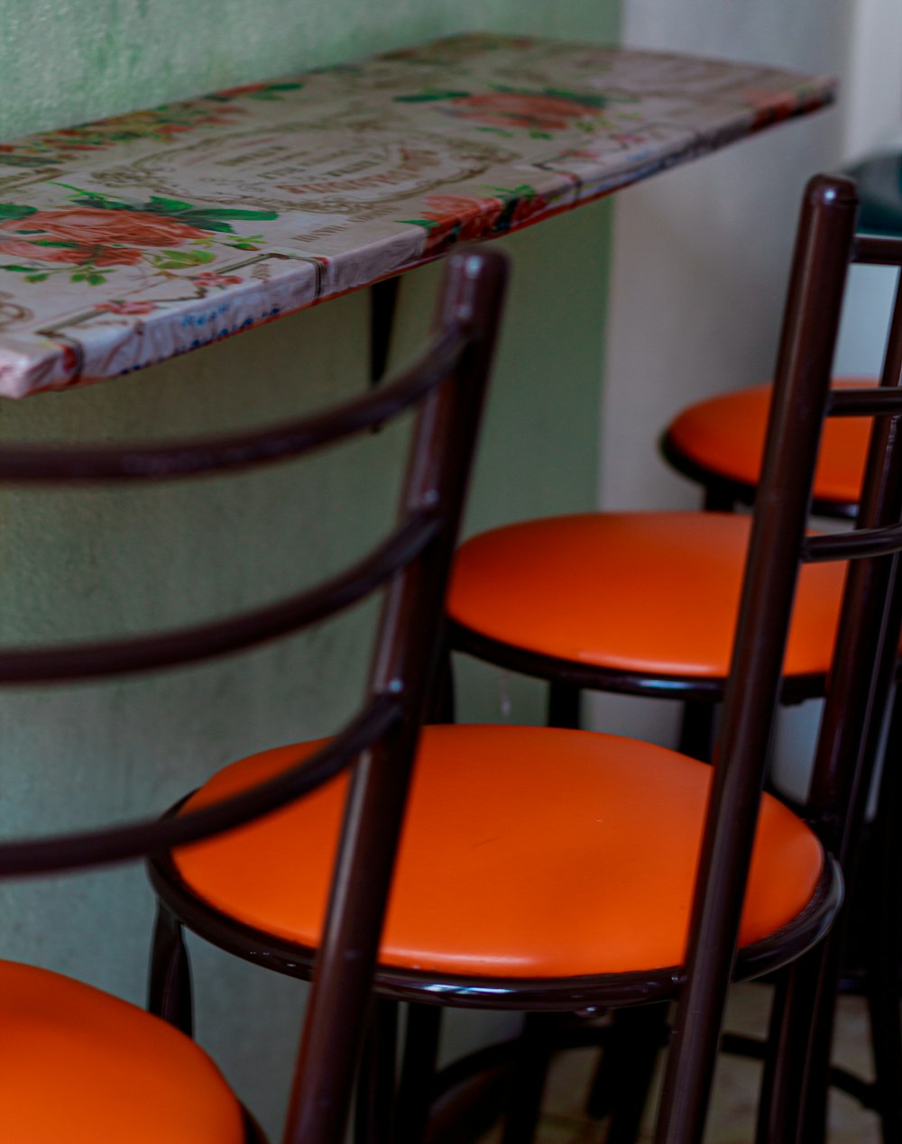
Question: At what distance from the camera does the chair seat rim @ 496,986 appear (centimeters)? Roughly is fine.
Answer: I'd estimate 116 centimeters.

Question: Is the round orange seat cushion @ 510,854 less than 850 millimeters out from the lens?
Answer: no

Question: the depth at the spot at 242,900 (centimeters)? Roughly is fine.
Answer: The depth is 120 centimeters.

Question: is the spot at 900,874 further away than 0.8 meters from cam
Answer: yes

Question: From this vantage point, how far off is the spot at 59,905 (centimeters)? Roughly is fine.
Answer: The depth is 157 centimeters.

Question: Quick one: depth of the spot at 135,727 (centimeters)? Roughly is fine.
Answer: It's roughly 161 centimeters from the lens.

